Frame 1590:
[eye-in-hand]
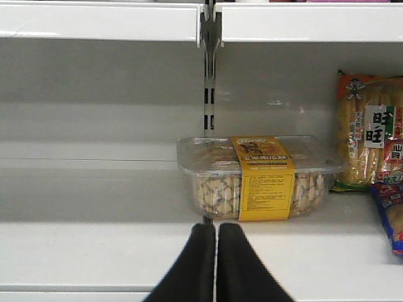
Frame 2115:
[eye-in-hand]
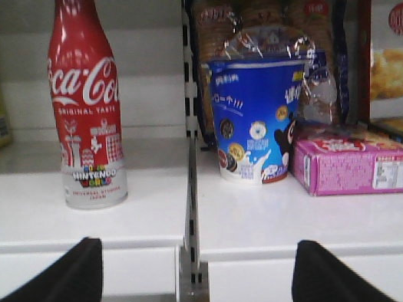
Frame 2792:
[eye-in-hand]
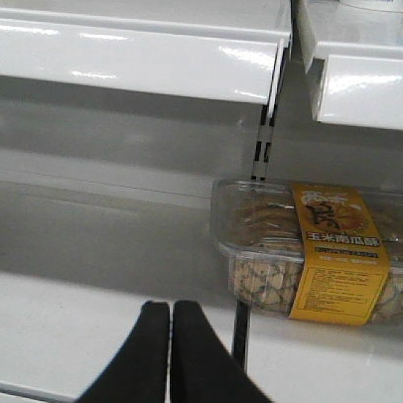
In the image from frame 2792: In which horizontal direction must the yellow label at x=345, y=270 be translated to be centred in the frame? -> left
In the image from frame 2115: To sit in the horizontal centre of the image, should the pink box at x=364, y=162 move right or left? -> left
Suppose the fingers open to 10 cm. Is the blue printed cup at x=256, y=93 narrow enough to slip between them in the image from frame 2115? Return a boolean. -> true
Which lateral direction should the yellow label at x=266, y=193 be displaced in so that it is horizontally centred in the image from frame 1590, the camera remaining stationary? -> left
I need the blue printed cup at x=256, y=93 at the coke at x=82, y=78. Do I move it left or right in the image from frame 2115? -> left
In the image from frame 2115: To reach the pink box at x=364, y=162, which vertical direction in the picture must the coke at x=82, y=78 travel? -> down
